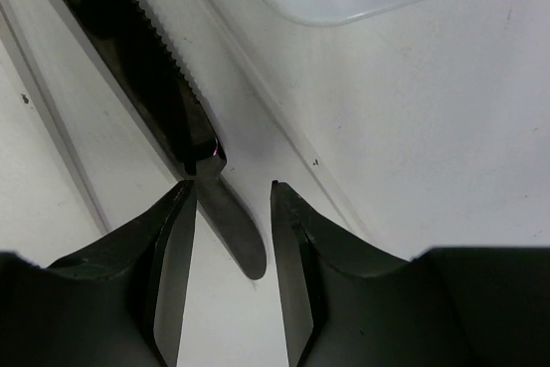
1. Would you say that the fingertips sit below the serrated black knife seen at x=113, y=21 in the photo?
yes
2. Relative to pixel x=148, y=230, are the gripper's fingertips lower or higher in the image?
higher
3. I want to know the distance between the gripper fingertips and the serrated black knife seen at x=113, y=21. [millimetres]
74
